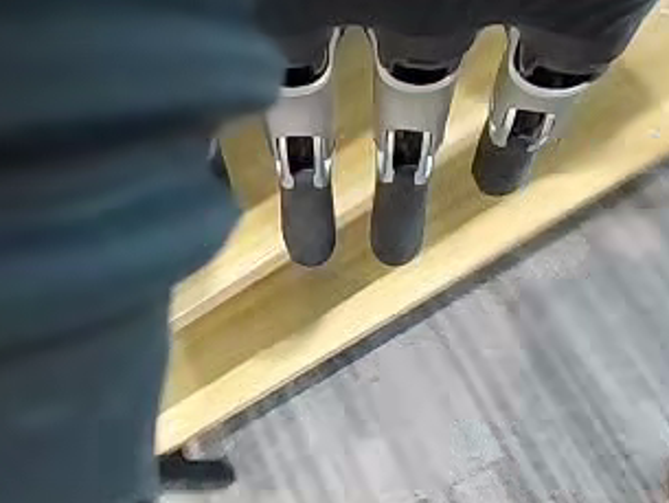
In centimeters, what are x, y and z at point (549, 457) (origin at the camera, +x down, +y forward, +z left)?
(16.9, 53.0, -17.6)

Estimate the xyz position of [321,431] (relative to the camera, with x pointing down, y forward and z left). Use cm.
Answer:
(16.6, 60.6, 1.2)

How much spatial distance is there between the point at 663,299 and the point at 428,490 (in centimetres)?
25.2

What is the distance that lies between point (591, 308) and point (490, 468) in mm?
159

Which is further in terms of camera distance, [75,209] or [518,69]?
[518,69]

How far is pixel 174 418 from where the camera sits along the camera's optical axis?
55.1 cm

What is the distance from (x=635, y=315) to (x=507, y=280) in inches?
4.24

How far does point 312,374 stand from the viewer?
2.042ft

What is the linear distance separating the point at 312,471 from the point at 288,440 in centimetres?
3.7

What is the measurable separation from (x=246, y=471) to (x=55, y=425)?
602mm

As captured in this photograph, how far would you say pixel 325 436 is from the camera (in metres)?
0.604

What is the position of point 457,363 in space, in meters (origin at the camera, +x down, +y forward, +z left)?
(0.099, 0.576, -0.108)

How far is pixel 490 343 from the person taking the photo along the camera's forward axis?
1.872 ft

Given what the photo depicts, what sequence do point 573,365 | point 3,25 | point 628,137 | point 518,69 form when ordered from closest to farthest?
point 3,25 → point 518,69 → point 628,137 → point 573,365

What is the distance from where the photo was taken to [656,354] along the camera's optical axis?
52.1cm

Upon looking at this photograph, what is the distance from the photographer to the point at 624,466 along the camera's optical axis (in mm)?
509

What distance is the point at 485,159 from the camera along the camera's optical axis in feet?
0.577

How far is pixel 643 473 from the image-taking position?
1.650 feet

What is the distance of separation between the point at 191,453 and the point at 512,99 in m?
0.541

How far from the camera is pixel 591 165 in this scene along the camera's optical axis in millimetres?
484

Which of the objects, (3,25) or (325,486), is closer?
(3,25)

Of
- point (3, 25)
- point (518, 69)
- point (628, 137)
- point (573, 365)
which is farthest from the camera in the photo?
point (573, 365)

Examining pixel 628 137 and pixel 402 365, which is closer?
pixel 628 137
